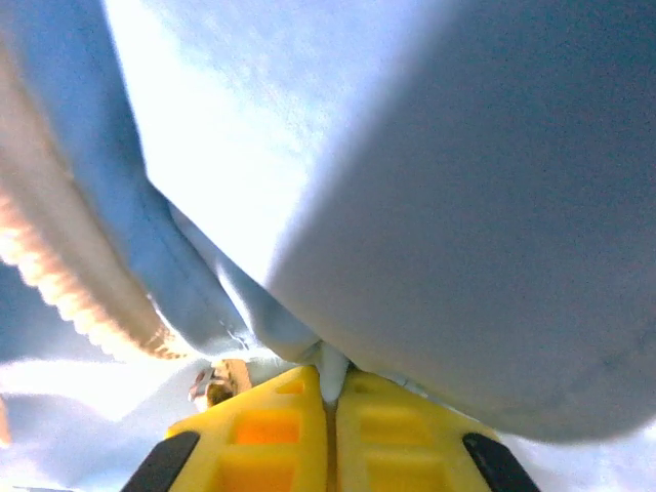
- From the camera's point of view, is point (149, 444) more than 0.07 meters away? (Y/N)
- Y
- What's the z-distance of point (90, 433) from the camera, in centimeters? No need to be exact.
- 11 centimeters
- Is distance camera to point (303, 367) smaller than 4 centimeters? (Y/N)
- N
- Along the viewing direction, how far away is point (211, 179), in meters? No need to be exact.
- 0.07 meters
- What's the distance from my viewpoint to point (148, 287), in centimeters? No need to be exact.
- 8 centimeters
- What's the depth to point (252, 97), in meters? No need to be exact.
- 0.06 meters
